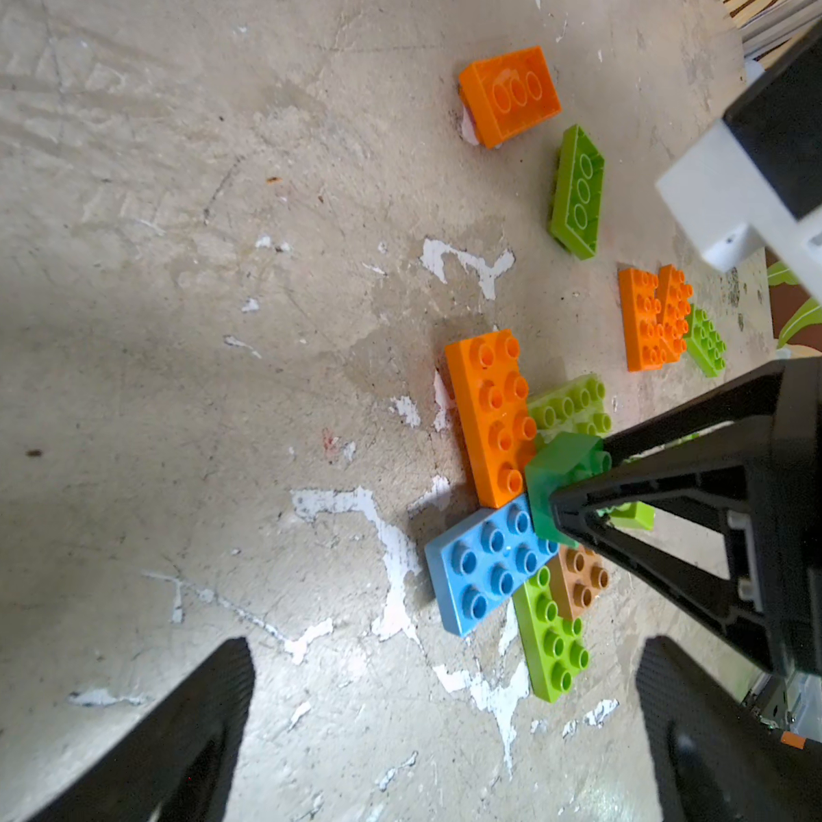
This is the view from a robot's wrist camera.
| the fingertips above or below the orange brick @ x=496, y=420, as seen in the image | below |
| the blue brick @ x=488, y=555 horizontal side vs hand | right |
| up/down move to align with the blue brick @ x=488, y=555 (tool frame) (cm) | down by 4 |
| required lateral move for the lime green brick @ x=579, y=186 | right |
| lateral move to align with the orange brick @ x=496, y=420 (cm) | right by 2 |
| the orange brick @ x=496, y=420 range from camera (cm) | 18 |
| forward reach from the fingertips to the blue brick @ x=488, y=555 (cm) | 7 |
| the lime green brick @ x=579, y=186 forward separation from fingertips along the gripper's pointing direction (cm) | 22 |
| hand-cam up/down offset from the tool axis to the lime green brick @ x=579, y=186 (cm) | up by 7 |
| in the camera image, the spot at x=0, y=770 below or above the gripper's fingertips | below |
